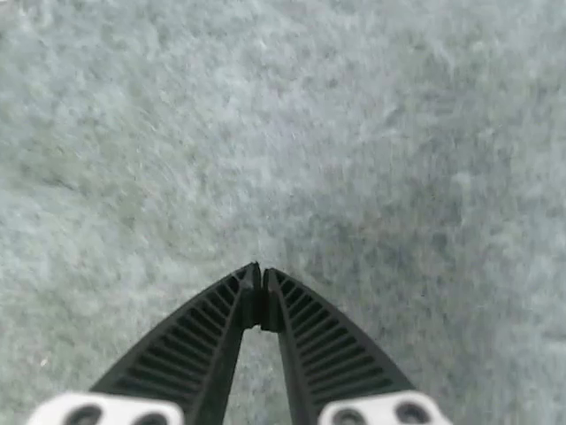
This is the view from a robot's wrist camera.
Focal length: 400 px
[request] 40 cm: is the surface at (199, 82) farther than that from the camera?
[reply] Nope
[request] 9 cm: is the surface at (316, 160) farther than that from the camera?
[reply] Yep
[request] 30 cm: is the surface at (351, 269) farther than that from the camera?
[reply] Nope
